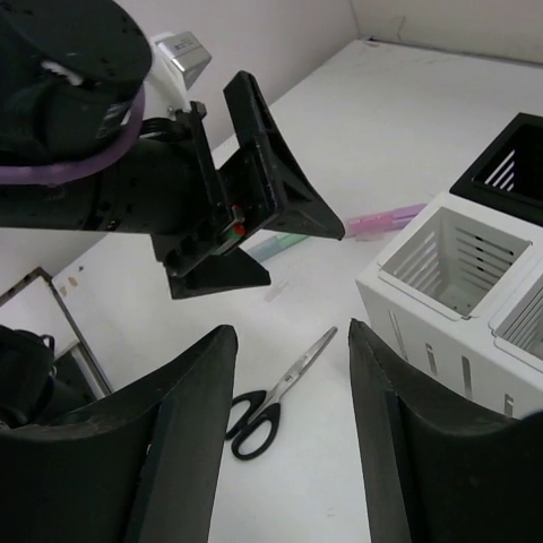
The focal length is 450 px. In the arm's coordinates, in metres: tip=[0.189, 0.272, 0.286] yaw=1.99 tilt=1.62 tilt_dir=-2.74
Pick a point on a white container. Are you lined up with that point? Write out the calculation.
White container: pixel (490, 300)
Spot straight below the gripper: (414, 526)
Gap right in the image ≈ 0.085 m
Gap up in the image ≈ 0.092 m
Image right, in the arm's axes = (cos(yaw), sin(yaw)) = (cos(1.99), sin(1.99)) = (-0.407, 0.913)
Image up, in the arm's axes = (-sin(yaw), cos(yaw)) = (-0.913, -0.407)
Move = gap right × image right + gap up × image up = 0.085 × (-0.407, 0.913) + 0.092 × (-0.913, -0.407) = (-0.119, 0.040) m
Target = tip + move = (0.189, 0.272) + (-0.119, 0.040) = (0.070, 0.312) m
Distance to move = √((-0.119)² + 0.040²) = 0.126 m
Lined up (within 0.02 m)? 0.126 ≥ 0.02, so no
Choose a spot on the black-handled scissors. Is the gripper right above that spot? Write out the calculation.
Black-handled scissors: pixel (264, 410)
Spot straight below the gripper: (414, 526)
Gap right in the image ≈ -0.124 m
Gap up in the image ≈ 0.109 m
Image right, in the arm's axes = (cos(yaw), sin(yaw)) = (cos(1.99), sin(1.99)) = (-0.407, 0.913)
Image up, in the arm's axes = (-sin(yaw), cos(yaw)) = (-0.913, -0.407)
Move = gap right × image right + gap up × image up = -0.124 × (-0.407, 0.913) + 0.109 × (-0.913, -0.407) = (-0.049, -0.158) m
Target = tip + move = (0.189, 0.272) + (-0.049, -0.158) = (0.140, 0.114) m
Distance to move = √((-0.049)² + (-0.158)²) = 0.165 m
Lined up (within 0.02 m)? 0.165 ≥ 0.02, so no
